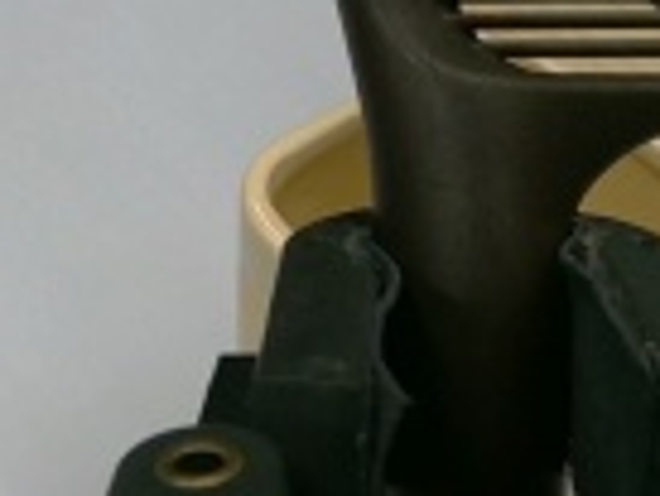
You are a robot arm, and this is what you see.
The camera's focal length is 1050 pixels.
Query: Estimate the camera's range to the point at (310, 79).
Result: Looks like 14.9 inches.
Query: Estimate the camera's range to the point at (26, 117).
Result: Looks like 14.1 inches.
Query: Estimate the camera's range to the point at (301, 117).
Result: Looks like 14.3 inches.
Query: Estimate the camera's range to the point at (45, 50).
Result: Looks like 14.9 inches.
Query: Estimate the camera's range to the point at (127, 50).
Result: Looks like 15.1 inches.
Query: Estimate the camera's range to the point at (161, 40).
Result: Looks like 15.3 inches.
